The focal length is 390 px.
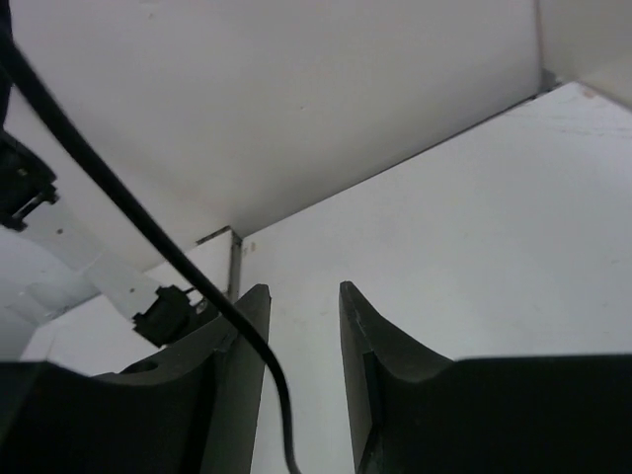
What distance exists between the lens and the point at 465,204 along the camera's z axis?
1.978ft

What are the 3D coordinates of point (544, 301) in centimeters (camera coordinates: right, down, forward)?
(25.9, 7.0, 44.1)

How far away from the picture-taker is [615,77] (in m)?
0.583

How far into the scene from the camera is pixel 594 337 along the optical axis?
393 millimetres

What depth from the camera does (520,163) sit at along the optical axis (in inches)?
23.88

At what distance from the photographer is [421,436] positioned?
4.0cm

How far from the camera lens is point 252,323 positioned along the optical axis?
3.97 inches

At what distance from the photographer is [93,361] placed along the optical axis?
784mm

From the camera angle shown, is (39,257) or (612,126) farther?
(39,257)

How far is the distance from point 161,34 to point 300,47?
0.234m

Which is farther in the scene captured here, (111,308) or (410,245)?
(111,308)

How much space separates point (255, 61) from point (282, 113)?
4.19 inches

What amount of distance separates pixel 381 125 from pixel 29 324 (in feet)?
3.458

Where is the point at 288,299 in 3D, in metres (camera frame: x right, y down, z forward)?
(-0.048, 0.099, 0.646)

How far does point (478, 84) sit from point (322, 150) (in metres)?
0.340

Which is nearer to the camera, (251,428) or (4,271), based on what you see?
(251,428)

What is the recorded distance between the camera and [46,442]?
3.2cm

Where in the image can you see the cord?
(148, 232)
